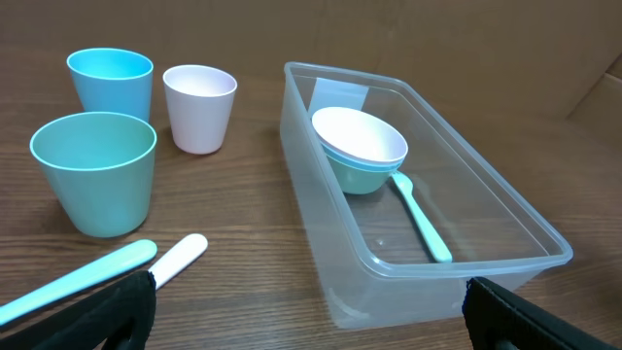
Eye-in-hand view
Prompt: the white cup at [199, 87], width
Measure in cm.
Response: Close to 6.4cm.

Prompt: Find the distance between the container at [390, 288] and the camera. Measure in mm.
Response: Maybe 199mm.

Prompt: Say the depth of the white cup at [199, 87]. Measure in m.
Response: Around 0.371m.

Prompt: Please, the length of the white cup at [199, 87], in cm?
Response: Around 10.2cm, longest side.

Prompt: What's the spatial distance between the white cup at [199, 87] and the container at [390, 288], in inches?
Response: Roughly 12.1in in a straight line.

